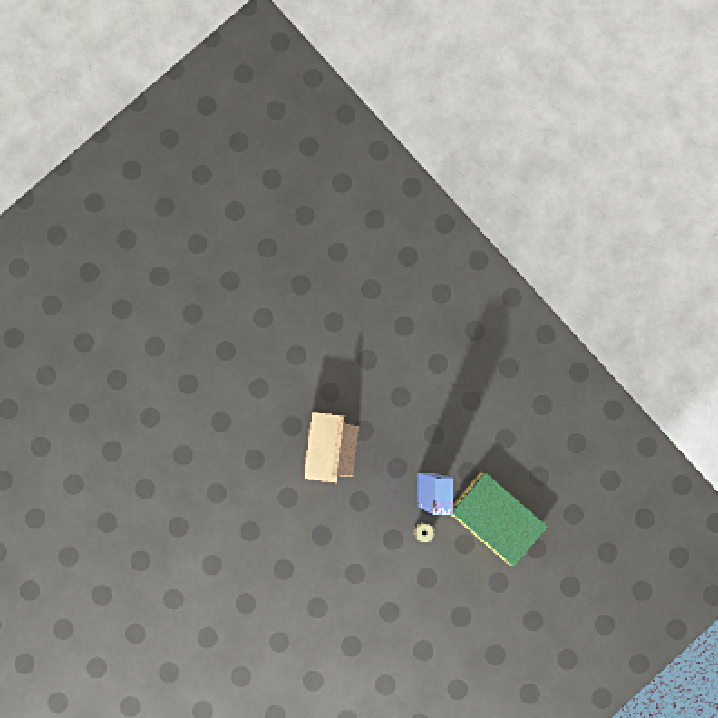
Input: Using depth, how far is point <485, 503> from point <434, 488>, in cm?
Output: about 12.4 cm
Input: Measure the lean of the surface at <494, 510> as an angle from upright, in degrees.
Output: about 90°
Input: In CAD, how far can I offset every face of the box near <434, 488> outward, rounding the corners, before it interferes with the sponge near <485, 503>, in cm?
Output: about 1.8 cm
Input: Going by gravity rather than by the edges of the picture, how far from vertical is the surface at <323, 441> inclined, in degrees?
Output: about 90°
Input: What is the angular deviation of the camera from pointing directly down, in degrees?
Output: about 7°
